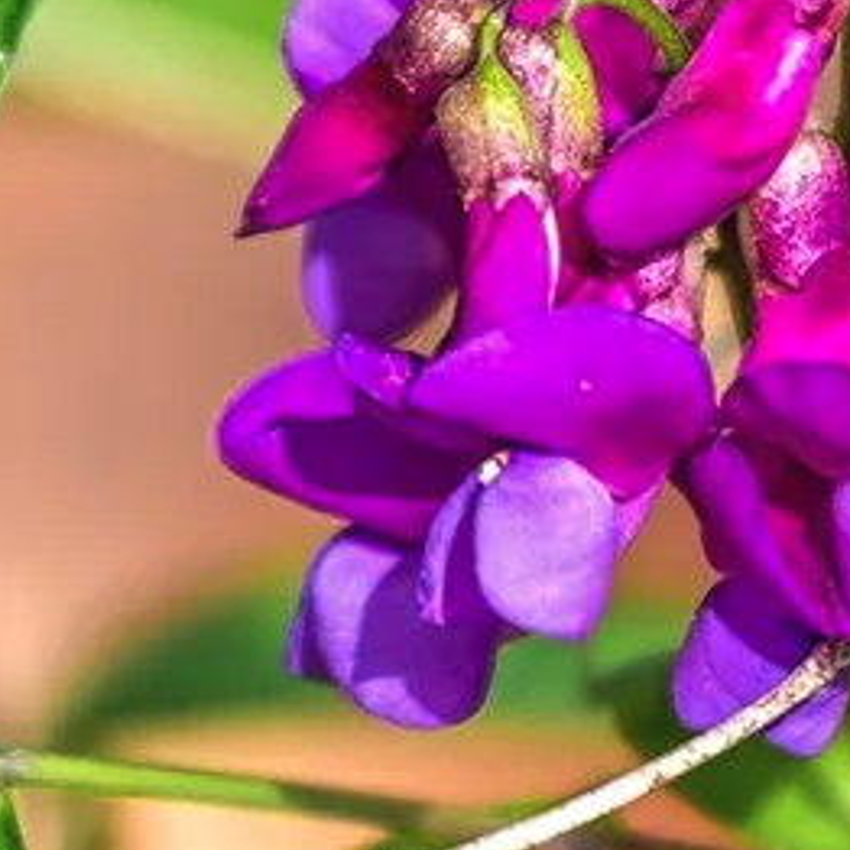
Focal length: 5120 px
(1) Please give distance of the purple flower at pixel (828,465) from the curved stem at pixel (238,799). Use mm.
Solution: 27
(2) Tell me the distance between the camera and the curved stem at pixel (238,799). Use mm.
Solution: 169
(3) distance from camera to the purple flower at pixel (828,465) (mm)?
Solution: 154
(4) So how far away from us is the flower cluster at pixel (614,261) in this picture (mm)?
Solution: 157
